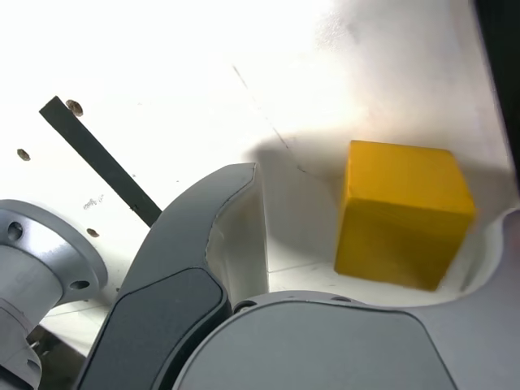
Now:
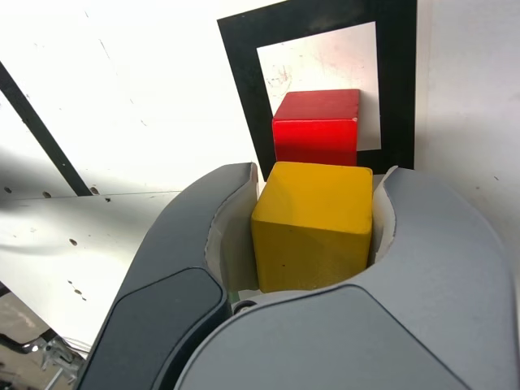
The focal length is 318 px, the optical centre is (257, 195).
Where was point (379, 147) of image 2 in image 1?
out of view
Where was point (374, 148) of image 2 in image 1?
out of view
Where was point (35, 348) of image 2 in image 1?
out of view
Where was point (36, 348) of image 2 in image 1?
out of view
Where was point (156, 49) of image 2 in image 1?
[328, 46]
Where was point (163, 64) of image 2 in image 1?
[341, 68]
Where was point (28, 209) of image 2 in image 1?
hidden
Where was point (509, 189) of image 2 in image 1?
out of view
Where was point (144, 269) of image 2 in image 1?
on the gripper
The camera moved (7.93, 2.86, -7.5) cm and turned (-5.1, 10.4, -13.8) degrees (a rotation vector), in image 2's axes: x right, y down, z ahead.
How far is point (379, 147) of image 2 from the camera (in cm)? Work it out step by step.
In image 1: out of view, so can't triangulate
Depth by eye: about 19.0 cm
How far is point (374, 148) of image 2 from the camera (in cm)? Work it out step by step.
In image 1: out of view, so can't triangulate
Depth by eye: about 19.1 cm
